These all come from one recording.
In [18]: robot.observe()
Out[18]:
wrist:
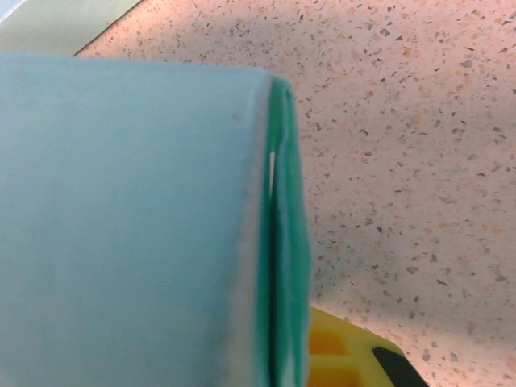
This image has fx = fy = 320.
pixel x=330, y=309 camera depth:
14.1 cm.
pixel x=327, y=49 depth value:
16.2 cm.
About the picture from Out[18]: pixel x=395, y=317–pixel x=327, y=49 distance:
13.2 cm.
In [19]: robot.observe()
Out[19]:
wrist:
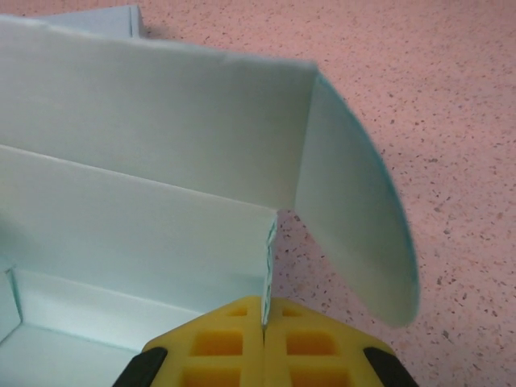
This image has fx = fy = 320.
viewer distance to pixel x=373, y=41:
32.1 cm.
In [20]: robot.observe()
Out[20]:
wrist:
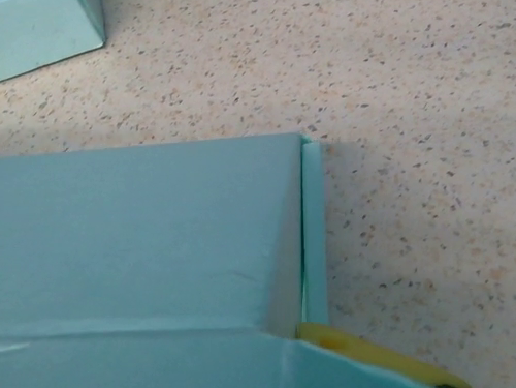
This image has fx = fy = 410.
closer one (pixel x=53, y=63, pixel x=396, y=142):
Pixel x=396, y=142.
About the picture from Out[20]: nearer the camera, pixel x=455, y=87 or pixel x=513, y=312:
Pixel x=513, y=312.
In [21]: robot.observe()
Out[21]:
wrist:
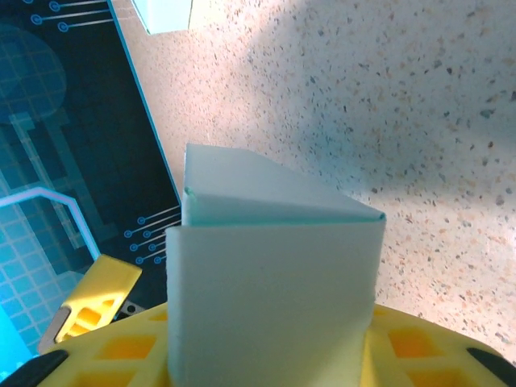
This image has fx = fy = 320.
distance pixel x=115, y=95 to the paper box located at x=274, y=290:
74.0 cm.
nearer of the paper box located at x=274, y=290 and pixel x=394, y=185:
The paper box located at x=274, y=290.
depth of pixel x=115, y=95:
68.2 cm.
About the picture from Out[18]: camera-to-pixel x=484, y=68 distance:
13.8 cm.
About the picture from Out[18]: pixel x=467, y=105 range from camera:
13.7 cm.
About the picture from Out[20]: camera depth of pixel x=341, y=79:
20.4 cm.
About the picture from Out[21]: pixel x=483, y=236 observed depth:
13.1 cm.
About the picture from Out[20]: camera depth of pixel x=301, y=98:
20.1 cm.
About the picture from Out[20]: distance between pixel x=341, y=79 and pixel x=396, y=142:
4.8 cm.
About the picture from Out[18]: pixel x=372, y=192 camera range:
14.4 cm.
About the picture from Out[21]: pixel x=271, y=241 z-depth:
5.6 cm.
